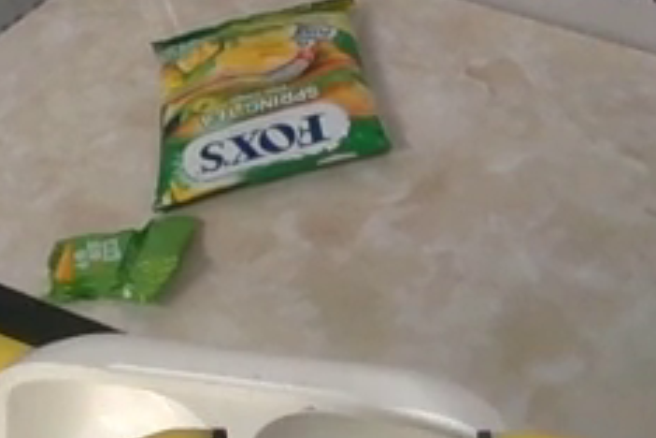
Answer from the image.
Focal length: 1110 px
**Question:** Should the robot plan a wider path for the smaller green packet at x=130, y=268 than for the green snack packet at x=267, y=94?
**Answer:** no

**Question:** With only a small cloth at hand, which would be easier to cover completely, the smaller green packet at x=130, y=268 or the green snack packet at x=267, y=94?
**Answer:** the smaller green packet

